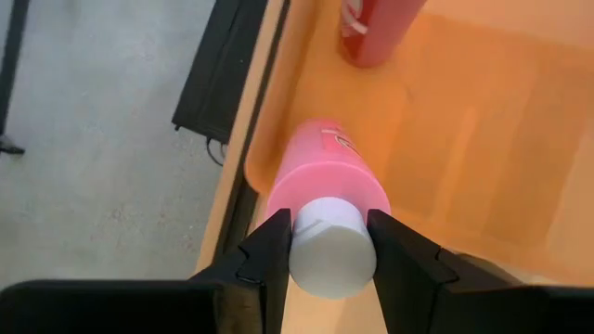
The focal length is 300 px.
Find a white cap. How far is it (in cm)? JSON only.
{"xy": [332, 250], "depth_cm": 8.9}
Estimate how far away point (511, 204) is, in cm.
24.7
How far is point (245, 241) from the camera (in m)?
0.077
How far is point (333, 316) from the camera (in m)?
0.264
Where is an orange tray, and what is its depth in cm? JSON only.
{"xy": [465, 117], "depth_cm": 24.8}
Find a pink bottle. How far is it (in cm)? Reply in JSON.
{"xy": [327, 186], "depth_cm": 11.3}
